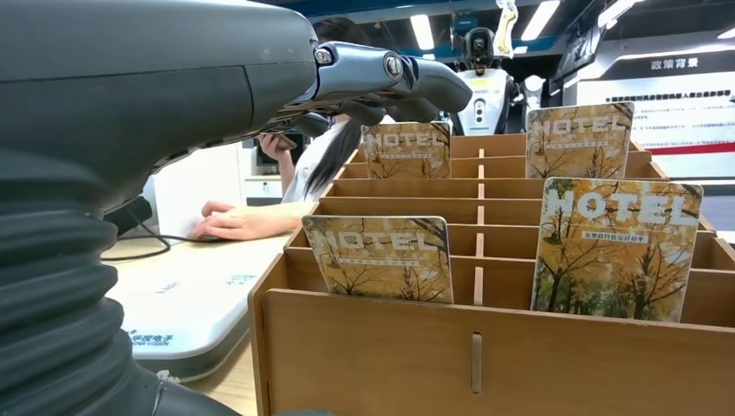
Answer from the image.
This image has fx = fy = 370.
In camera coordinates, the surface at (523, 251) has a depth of 7.1 in.
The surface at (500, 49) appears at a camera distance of 73.4 in.
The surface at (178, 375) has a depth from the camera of 8.8 in.
